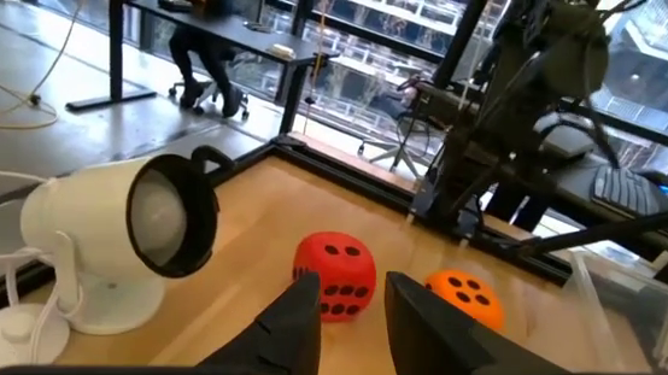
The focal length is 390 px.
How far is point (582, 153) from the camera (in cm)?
144.2
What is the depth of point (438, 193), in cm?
81.4
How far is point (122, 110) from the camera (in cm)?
318.8
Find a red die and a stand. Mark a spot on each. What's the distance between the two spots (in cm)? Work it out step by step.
Red die: pixel (334, 276), depth ≈ 46.4 cm
Stand: pixel (116, 252), depth ≈ 32.2 cm
Difference across the image ≈ 19.3 cm
Depth difference = 46.4 − 32.2 = 14.2 cm
Total distance = √(difference across the image² + depth difference²) = √(19.3² + 14.2²) = 24.0 cm
